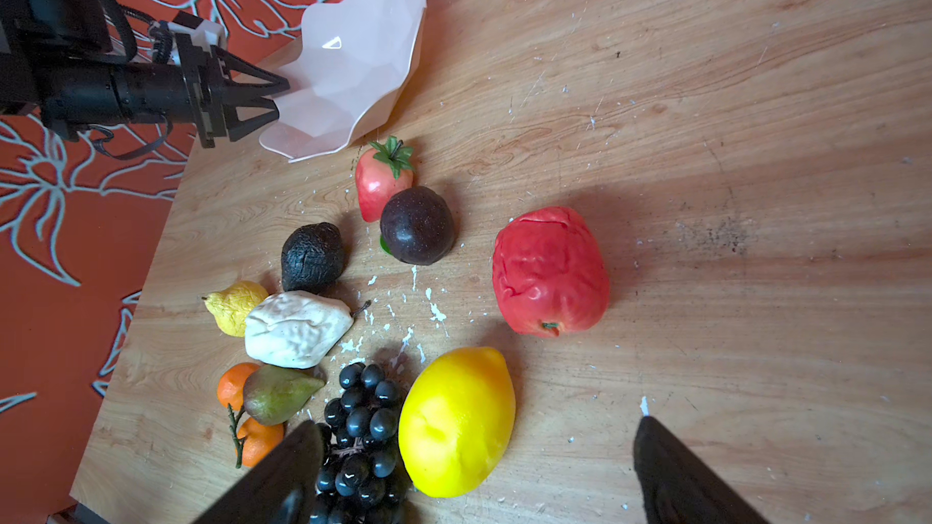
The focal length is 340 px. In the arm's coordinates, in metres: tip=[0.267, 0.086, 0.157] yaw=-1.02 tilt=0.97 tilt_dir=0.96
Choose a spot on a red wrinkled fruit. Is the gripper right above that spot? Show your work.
Red wrinkled fruit: at (549, 269)
Spot straight below the gripper: (598, 414)
Error right in the picture ~ -0.002 m
Error up in the picture ~ 0.069 m
Picture right, in the arm's axes = (cos(yaw), sin(yaw)) = (cos(-1.02), sin(-1.02)) = (0.523, -0.852)
Picture up, in the arm's axes = (-sin(yaw), cos(yaw)) = (0.852, 0.523)
Move = error right * picture right + error up * picture up = -0.002 * (0.523, -0.852) + 0.069 * (0.852, 0.523) = (0.058, 0.038) m
Target = tip + move = (0.267, 0.086) + (0.058, 0.038) = (0.325, 0.124) m
Length of the move = sqrt(0.058**2 + 0.038**2) = 0.069 m
Lined up (within 0.02 m)? 0.069 >= 0.02, so no
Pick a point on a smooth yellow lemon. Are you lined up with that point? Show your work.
Smooth yellow lemon: at (229, 303)
Spot straight below the gripper: (598, 414)
Error right in the picture ~ -0.369 m
Error up in the picture ~ 0.094 m
Picture right, in the arm's axes = (cos(yaw), sin(yaw)) = (cos(-1.02), sin(-1.02)) = (0.523, -0.852)
Picture up, in the arm's axes = (-sin(yaw), cos(yaw)) = (0.852, 0.523)
Move = error right * picture right + error up * picture up = -0.369 * (0.523, -0.852) + 0.094 * (0.852, 0.523) = (-0.113, 0.364) m
Target = tip + move = (0.267, 0.086) + (-0.113, 0.364) = (0.154, 0.450) m
Length of the move = sqrt((-0.113)**2 + 0.364**2) = 0.381 m
Lined up (within 0.02 m)? 0.381 >= 0.02, so no
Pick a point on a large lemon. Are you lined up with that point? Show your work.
Large lemon: at (457, 411)
Spot straight below the gripper: (598, 414)
Error right in the picture ~ -0.066 m
Error up in the picture ~ 0.002 m
Picture right, in the arm's axes = (cos(yaw), sin(yaw)) = (cos(-1.02), sin(-1.02)) = (0.523, -0.852)
Picture up, in the arm's axes = (-sin(yaw), cos(yaw)) = (0.852, 0.523)
Move = error right * picture right + error up * picture up = -0.066 * (0.523, -0.852) + 0.002 * (0.852, 0.523) = (-0.033, 0.057) m
Target = tip + move = (0.267, 0.086) + (-0.033, 0.057) = (0.234, 0.143) m
Length of the move = sqrt((-0.033)**2 + 0.057**2) = 0.066 m
Lined up (within 0.02 m)? 0.066 >= 0.02, so no
